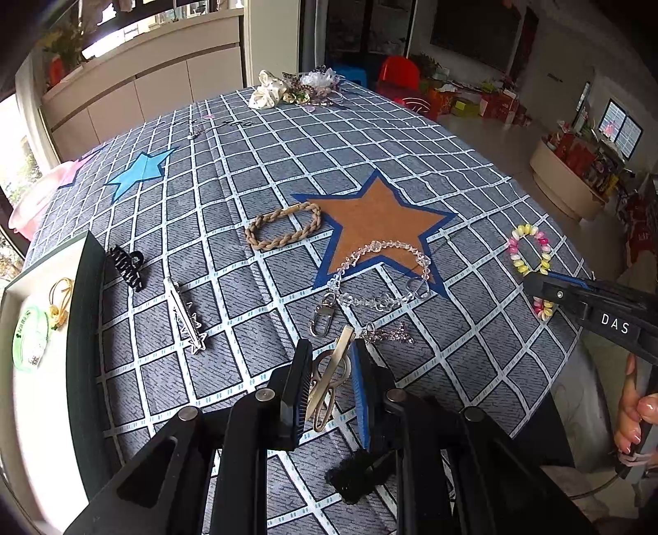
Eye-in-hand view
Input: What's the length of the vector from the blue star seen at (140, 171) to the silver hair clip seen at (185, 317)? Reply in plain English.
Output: roughly 275 mm
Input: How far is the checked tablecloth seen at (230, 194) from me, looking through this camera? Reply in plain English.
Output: Close to 231 mm.
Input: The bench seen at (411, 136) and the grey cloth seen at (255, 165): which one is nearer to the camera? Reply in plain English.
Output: Pretty sure it's the grey cloth.
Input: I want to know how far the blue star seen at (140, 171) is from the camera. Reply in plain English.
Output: The depth is 261 mm.
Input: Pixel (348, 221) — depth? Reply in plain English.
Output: 218 mm from the camera.
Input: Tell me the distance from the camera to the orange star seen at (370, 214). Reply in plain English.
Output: I'd estimate 224 mm.
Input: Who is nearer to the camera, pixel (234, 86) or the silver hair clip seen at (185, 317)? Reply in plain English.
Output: The silver hair clip seen at (185, 317) sits closer.
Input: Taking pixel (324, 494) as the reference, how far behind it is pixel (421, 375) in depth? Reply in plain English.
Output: That's about 43 mm.
